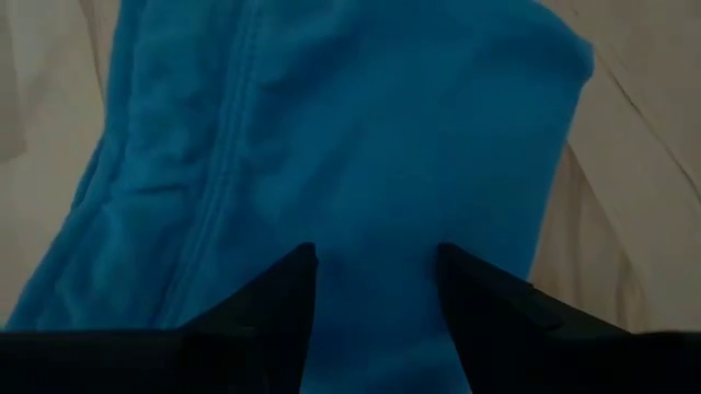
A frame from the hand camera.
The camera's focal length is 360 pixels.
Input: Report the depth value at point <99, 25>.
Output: About 0.179 m.
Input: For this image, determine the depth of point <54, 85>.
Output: About 0.178 m.
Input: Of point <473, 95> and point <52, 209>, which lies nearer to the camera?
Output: Point <473, 95>.
